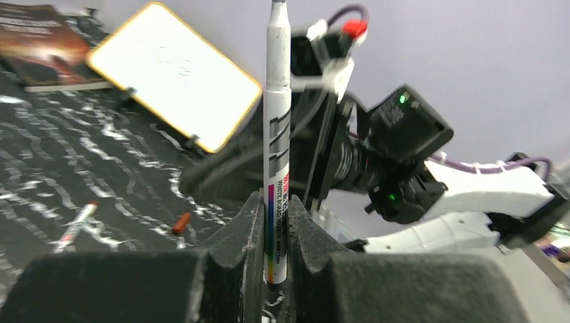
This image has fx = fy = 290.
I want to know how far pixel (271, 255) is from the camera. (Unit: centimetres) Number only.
12.0

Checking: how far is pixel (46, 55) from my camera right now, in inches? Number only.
19.7

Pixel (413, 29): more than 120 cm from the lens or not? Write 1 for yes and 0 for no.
0

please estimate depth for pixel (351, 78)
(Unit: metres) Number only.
0.641

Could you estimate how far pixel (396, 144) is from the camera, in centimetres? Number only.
26.5

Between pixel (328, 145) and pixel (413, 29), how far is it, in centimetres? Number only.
48.7

